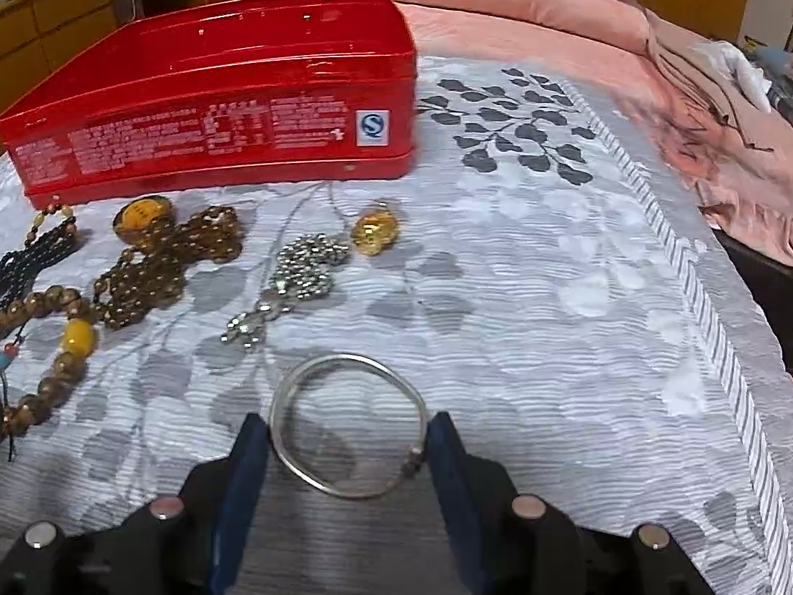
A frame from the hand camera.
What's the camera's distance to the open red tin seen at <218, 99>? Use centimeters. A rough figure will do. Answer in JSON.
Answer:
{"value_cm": 18}
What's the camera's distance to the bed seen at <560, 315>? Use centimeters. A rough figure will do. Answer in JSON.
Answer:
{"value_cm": 16}
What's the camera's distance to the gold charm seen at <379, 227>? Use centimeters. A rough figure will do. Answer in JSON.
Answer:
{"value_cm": 19}
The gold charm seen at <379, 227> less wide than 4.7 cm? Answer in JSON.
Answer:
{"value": true}
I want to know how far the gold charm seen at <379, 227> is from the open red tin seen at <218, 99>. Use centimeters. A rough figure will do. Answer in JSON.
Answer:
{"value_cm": 10}
